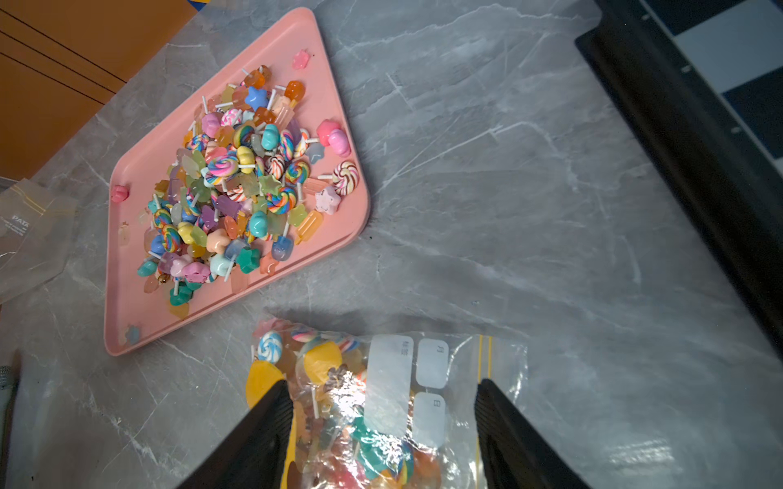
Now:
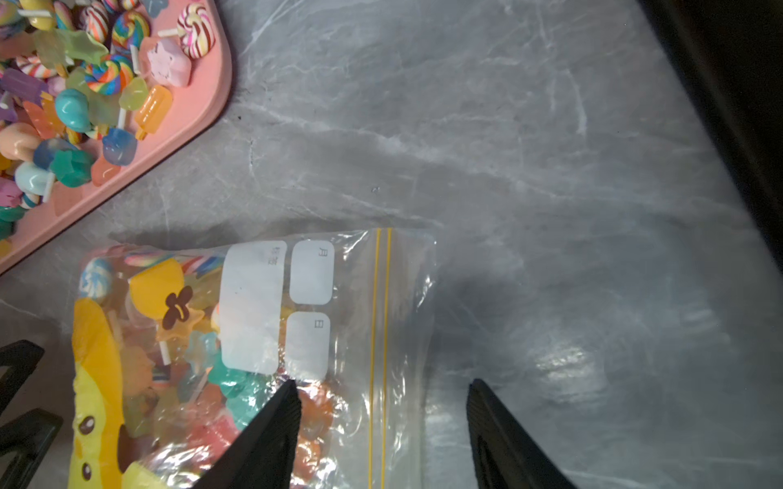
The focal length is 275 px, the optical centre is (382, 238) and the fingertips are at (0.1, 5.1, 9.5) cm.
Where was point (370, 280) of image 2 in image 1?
[474, 374]
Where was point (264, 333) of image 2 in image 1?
[397, 406]
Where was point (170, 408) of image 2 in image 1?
[323, 453]
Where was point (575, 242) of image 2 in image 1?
[638, 364]
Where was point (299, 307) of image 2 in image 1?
[423, 388]
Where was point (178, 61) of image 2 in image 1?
[335, 200]
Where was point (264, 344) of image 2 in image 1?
[396, 413]
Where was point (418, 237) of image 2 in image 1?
[512, 345]
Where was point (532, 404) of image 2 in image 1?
out of view
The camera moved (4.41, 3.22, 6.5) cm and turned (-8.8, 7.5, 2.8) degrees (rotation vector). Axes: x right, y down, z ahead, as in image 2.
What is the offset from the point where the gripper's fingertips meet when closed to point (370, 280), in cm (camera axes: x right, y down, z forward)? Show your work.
Same point in image 1: (474, 374)
Lens distortion: small
With the camera's turn undone = (474, 374) rotated by (8.8, -7.5, -2.8) degrees = (436, 318)
Parallax in x = 436 - 370 = 66 px
Pixels from centre = 436 - 382 = 54 px
Depth = (focal length * move right - pixels from centre * move ahead) / parallax = (275 * 4.41 - 54 * 6.5) / 66 = (1212.75 - 351) / 66 = 861.75 / 66 = 13.1 cm
Right of the camera = (x - centre x) * depth / focal length = (370 - 382) * 13.1 / 275 = -0.6 cm
Down from the camera = (y - centre y) * depth / focal length = (280 - 238) * 13.1 / 275 = 2.0 cm
Offset = (right, down, depth) - fingertips = (-0.6, 2.0, 13.1) - (0.1, 5.1, 9.5) = (-0.7, -3.1, 3.6) cm
Between the fingers? no
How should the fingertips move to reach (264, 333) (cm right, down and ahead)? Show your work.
Same point in image 1: (397, 406)
Lens distortion: small
With the camera's turn undone = (397, 406) rotated by (8.8, -7.5, -2.8) degrees = (368, 353)
Parallax in x = 368 - 264 = 104 px
Pixels from centre = 368 - 382 = -14 px
Depth = (focal length * move right - pixels from centre * move ahead) / parallax = (275 * 4.41 - (-14) * 6.5) / 104 = (1212.75 - (-91)) / 104 = 1303.75 / 104 = 12.5 cm
Right of the camera ≈ -5.4 cm
Down from the camera ≈ 4.1 cm
Offset = (right, down, depth) - fingertips = (-5.4, 4.1, 12.5) - (0.1, 5.1, 9.5) = (-5.5, -1.0, 3.0) cm
Between the fingers? no
